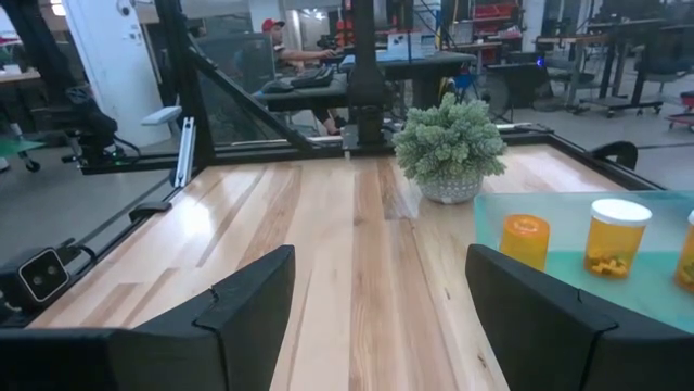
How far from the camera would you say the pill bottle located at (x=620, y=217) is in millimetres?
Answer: 319 mm
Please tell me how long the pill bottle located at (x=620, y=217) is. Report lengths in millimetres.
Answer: 75 mm
